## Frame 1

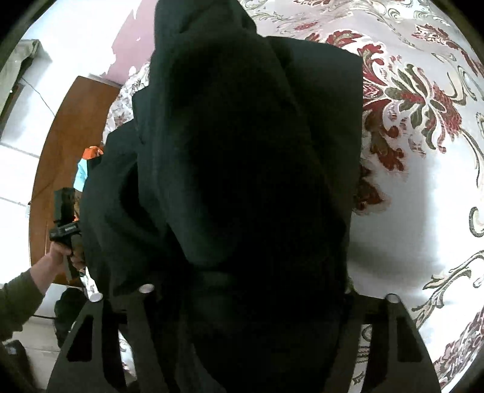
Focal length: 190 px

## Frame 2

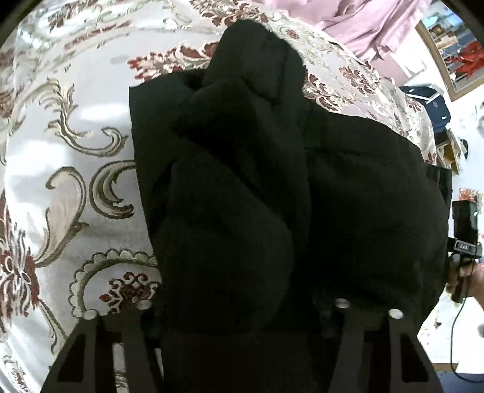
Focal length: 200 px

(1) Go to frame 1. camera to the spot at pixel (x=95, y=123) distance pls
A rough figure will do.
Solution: 84 cm or so.
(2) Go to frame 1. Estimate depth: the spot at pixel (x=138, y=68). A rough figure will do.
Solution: Around 63 cm.
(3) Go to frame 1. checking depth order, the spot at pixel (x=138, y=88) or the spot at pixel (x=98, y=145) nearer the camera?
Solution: The spot at pixel (x=138, y=88) is closer.
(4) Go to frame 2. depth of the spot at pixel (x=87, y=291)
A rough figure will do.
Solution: 8 cm from the camera.
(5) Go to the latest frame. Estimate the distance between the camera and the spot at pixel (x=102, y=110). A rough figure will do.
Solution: 11 cm from the camera.
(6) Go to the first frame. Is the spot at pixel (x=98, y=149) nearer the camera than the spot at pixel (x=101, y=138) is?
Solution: Yes
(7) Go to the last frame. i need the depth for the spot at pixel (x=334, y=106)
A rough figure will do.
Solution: About 34 cm.
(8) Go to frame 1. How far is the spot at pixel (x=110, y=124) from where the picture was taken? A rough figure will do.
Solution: Around 83 cm.
